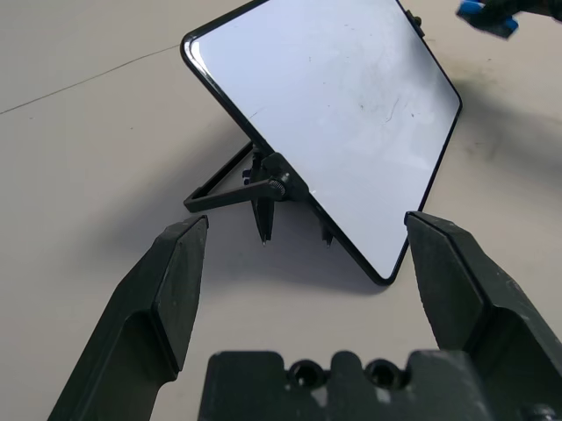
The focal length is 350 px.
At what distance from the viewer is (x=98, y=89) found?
1.297 ft

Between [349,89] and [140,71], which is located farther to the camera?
[140,71]

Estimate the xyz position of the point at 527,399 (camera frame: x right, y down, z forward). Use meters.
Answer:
(0.047, 0.036, 0.066)

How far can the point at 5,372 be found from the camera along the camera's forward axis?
0.187m

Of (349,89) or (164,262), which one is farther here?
(349,89)

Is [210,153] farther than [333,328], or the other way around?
[210,153]

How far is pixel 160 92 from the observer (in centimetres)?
39.7

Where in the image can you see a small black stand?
[238, 184]

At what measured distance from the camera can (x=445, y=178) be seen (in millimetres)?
320

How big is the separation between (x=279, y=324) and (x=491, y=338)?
0.503ft

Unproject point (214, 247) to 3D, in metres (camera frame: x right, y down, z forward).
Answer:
(-0.049, 0.026, 0.252)

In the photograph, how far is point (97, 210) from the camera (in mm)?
269

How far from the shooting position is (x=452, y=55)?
50.7 centimetres

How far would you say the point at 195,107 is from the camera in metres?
0.380

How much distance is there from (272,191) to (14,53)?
1.492 feet

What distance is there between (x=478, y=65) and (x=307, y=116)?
0.390 metres

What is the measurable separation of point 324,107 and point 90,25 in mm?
468

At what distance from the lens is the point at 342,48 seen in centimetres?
28.1
